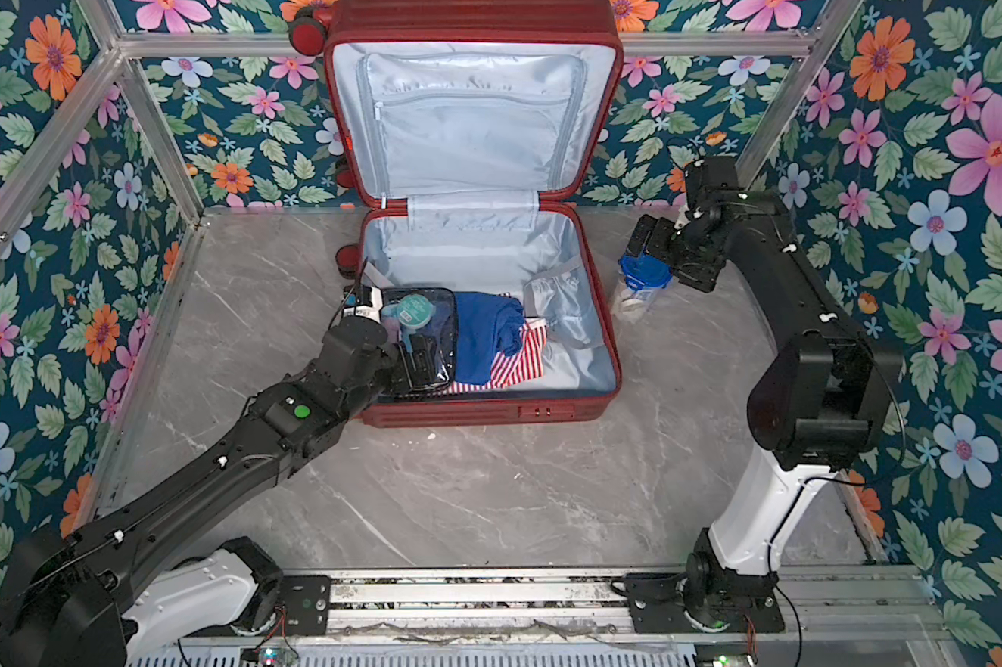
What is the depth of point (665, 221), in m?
0.837
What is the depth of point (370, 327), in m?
0.624
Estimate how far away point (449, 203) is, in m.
1.051
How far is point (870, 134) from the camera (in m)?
0.854
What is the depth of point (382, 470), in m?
0.873
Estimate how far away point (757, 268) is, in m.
0.601
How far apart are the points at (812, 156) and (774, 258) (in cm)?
54.3
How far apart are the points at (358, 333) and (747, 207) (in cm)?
47.0
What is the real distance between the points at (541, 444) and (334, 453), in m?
0.337
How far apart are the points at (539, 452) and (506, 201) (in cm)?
45.7
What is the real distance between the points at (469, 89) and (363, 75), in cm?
16.3
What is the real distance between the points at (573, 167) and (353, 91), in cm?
42.9
